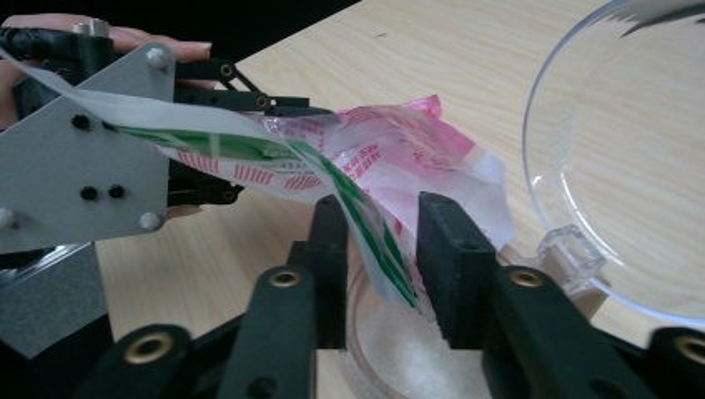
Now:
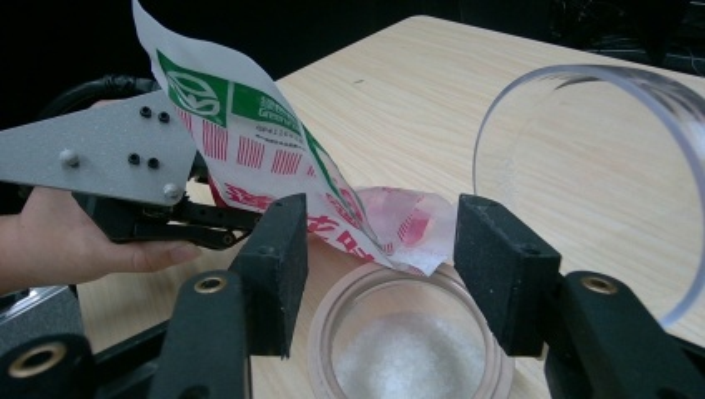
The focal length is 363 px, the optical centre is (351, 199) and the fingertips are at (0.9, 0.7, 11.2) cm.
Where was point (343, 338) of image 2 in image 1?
[365, 305]
